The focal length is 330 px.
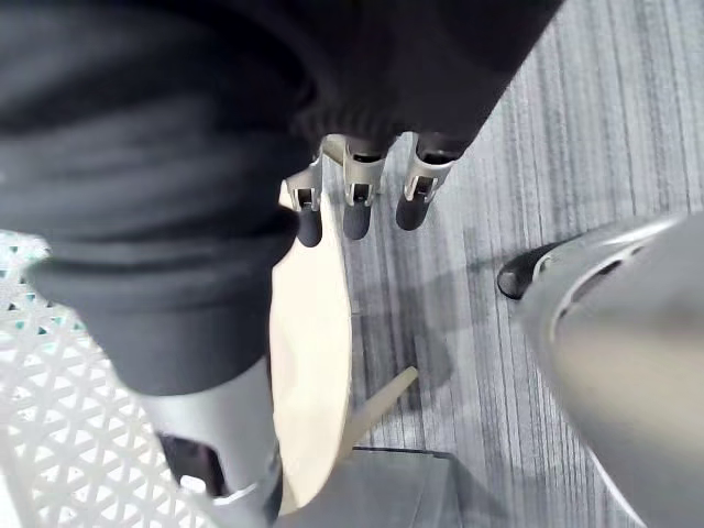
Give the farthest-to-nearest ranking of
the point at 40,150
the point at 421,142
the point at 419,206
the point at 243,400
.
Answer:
1. the point at 419,206
2. the point at 421,142
3. the point at 243,400
4. the point at 40,150

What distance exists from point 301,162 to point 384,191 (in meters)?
0.583

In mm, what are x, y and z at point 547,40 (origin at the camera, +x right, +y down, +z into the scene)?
(315, -364, 503)

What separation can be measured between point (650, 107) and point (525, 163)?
0.562 ft

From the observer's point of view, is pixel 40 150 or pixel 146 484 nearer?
pixel 40 150

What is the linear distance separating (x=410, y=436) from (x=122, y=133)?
0.684m

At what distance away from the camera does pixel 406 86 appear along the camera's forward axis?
6.8 centimetres

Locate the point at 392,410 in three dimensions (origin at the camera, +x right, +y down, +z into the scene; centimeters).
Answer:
(9.7, 25.4, 63.8)

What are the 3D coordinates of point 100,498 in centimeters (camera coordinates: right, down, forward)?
(-15.9, 14.6, 21.9)

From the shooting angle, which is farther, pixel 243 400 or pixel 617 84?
pixel 617 84

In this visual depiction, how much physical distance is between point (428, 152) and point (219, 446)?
114mm

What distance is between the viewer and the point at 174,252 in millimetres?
50

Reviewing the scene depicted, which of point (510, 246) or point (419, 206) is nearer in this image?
point (419, 206)

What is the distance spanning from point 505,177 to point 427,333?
0.961 feet

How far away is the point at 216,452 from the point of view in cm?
6.5

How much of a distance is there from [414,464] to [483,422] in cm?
14.1

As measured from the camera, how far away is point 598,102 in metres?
0.484

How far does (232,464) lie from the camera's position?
6.8cm

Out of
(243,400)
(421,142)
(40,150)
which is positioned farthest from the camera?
(421,142)

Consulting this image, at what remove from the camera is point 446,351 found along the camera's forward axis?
59.2cm

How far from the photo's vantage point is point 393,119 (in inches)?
3.06

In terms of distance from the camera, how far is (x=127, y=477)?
22.8cm

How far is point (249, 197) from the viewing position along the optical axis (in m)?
0.052
